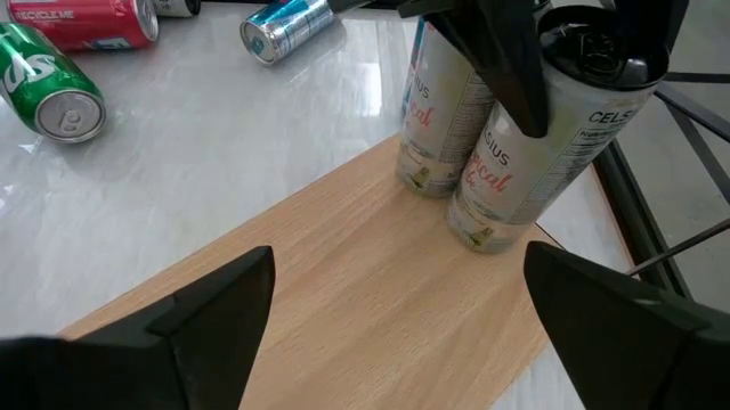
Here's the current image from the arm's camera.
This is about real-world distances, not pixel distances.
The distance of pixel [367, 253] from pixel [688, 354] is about 0.207 m.
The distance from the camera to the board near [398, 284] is 0.252 m.
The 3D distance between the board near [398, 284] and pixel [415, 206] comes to 0.063 m.
